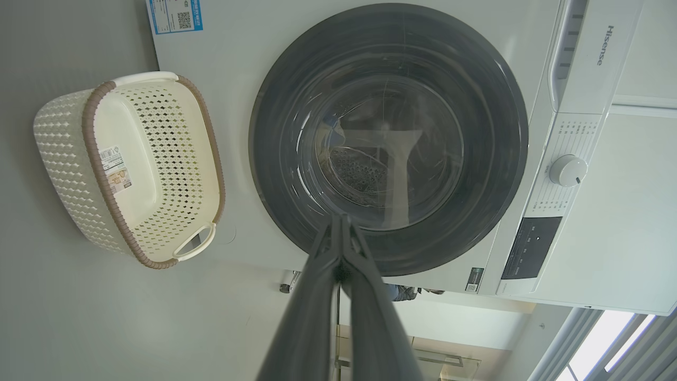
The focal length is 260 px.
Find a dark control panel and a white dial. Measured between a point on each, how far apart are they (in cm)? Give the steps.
Dark control panel: pixel (531, 247), depth ≈ 46.4 cm
White dial: pixel (567, 170), depth ≈ 39.1 cm
Difference across the image ≈ 13.8 cm
Depth difference = 46.4 - 39.1 = 7.3 cm
Total distance = √(difference across the image² + depth difference²) = √(13.8² + 7.3²) = 15.6 cm
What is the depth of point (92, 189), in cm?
28.7
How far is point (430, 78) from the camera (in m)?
0.412
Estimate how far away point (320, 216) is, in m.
0.528
